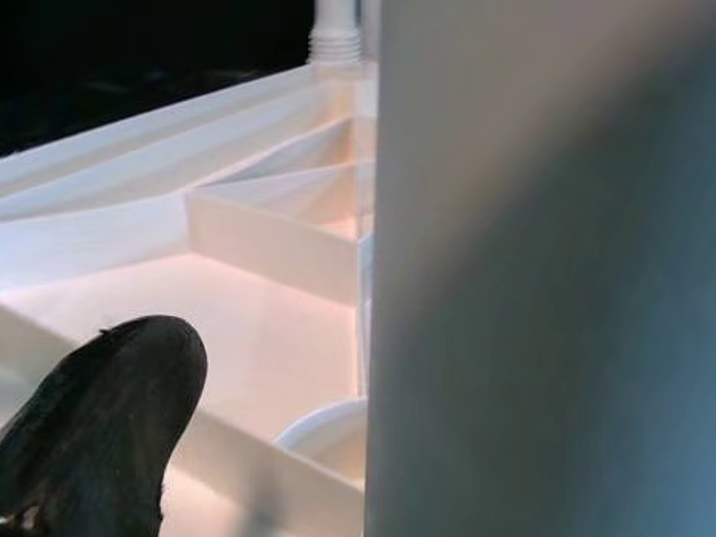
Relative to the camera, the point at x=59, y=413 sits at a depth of 67 mm.
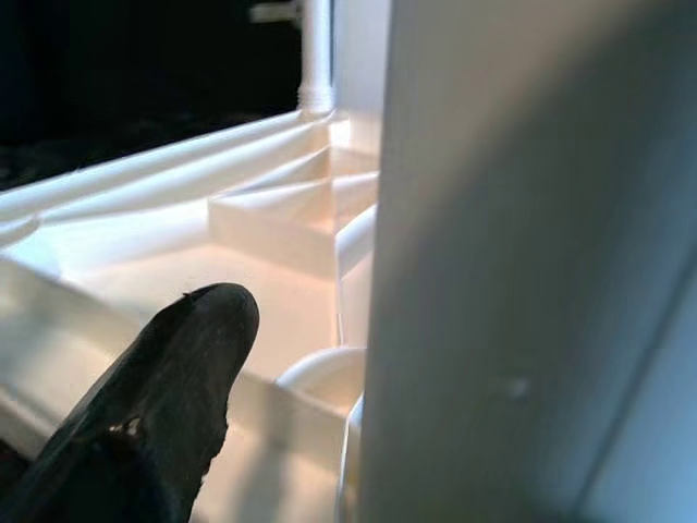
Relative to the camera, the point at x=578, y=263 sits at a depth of 66 mm.
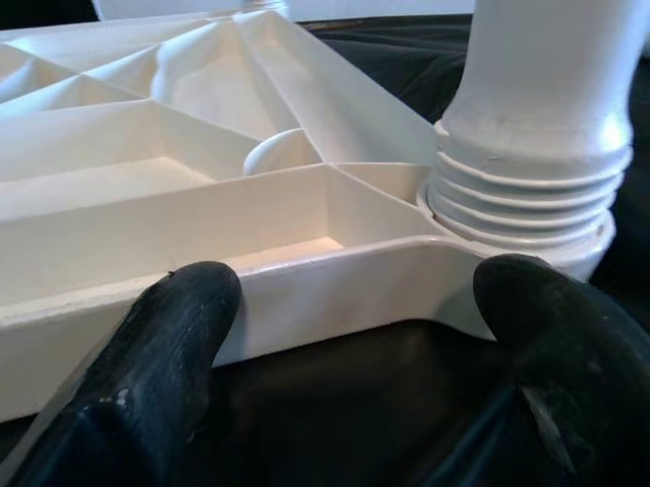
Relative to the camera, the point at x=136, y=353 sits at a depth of 61 mm.
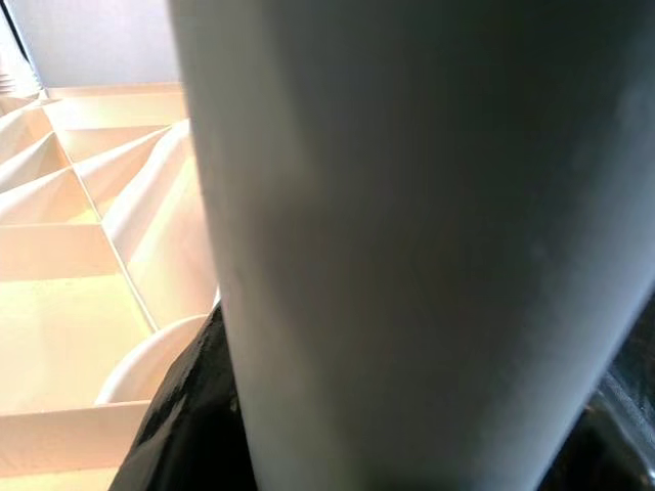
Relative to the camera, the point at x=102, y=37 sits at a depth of 515 mm.
